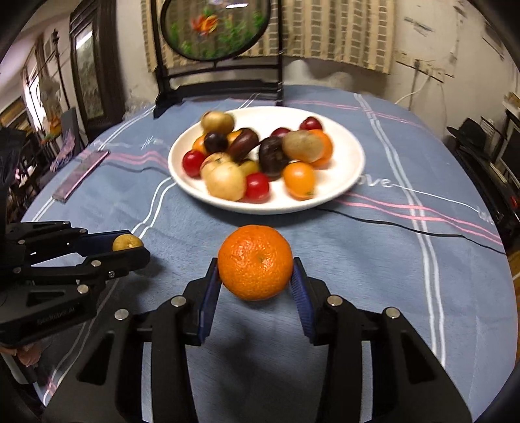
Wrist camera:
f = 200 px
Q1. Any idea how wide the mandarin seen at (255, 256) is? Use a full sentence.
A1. The mandarin seen at (255, 256) measures 0.041 metres across.

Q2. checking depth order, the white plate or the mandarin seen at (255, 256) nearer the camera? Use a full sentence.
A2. Measured from the camera, the closer of the white plate and the mandarin seen at (255, 256) is the mandarin.

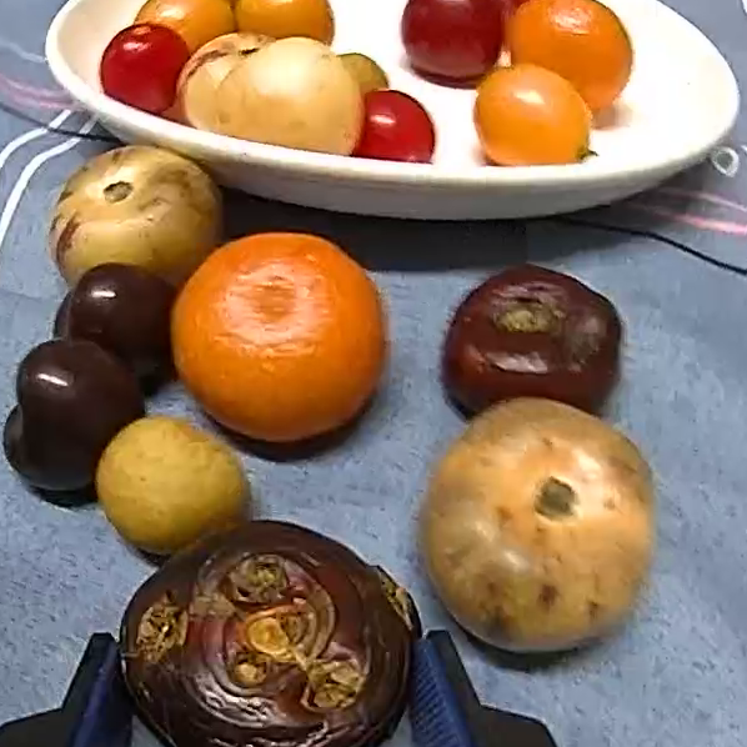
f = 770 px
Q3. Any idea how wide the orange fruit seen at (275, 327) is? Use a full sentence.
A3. The orange fruit seen at (275, 327) measures 0.043 metres across.

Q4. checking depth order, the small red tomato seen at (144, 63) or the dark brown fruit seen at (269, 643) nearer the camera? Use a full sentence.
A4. Measured from the camera, the closer of the small red tomato seen at (144, 63) and the dark brown fruit seen at (269, 643) is the dark brown fruit.

